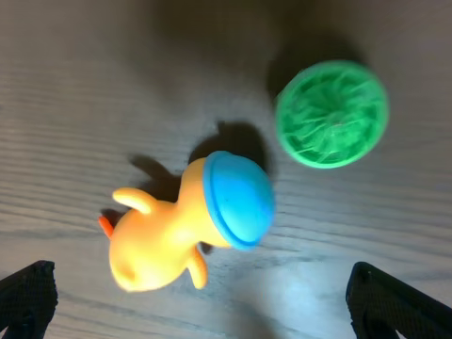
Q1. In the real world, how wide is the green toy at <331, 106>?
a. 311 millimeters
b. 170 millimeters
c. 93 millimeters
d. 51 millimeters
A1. d.

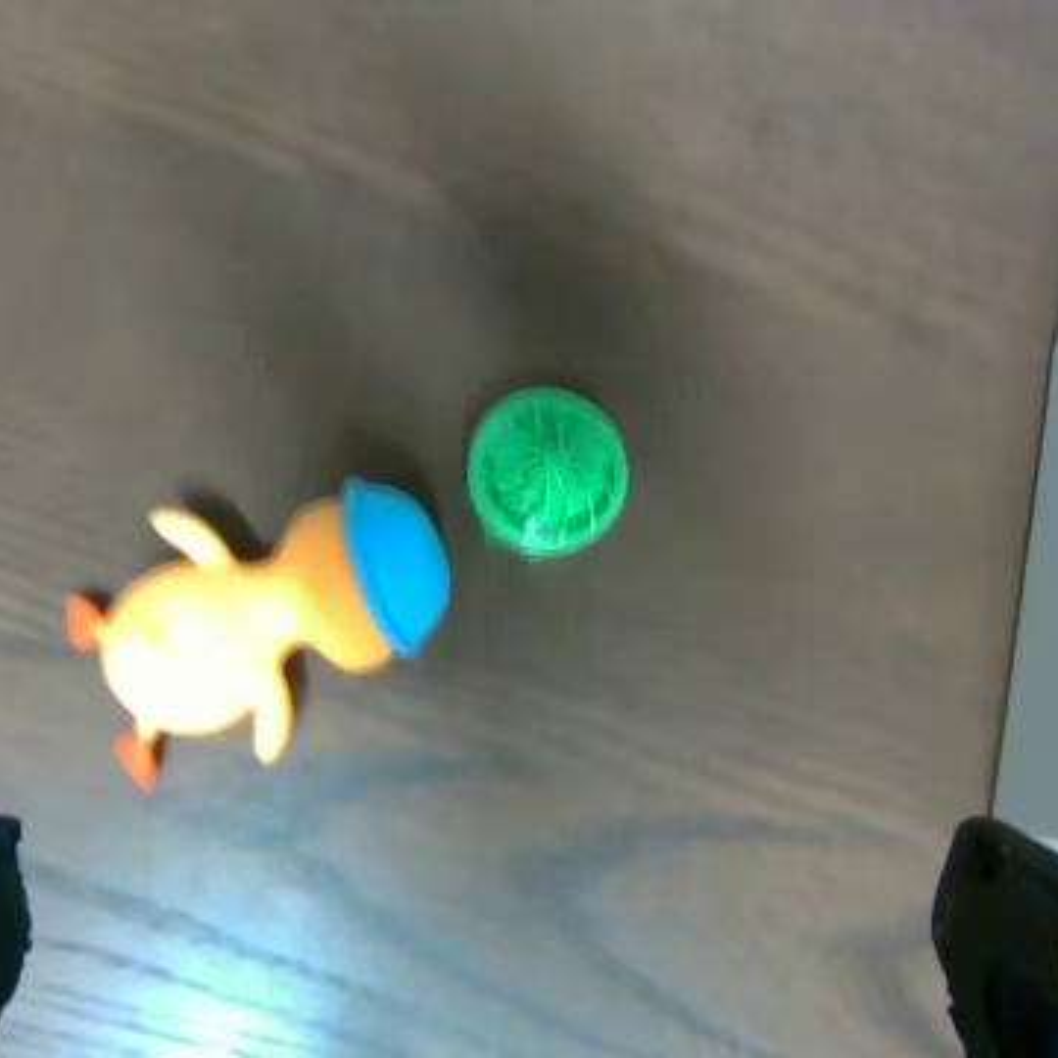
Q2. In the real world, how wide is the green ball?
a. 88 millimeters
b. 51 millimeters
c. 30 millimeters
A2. b.

